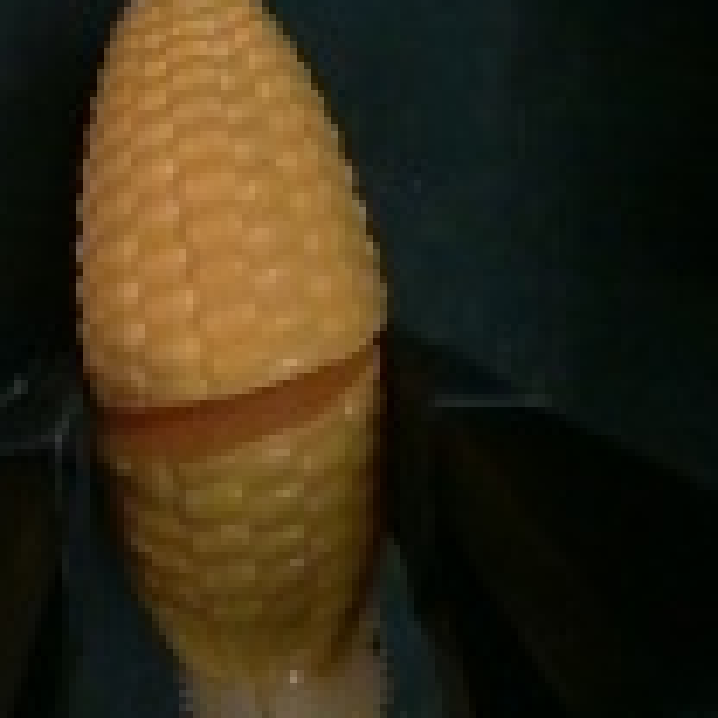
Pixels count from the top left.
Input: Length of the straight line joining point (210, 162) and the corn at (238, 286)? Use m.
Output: roughly 0.011 m
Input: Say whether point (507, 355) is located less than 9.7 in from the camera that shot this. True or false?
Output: true
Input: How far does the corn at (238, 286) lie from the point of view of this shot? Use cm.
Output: roughly 11.7 cm
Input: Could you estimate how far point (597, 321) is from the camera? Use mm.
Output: roughly 183 mm
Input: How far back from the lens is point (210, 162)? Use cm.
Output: roughly 12.0 cm
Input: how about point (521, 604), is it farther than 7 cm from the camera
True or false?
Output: true
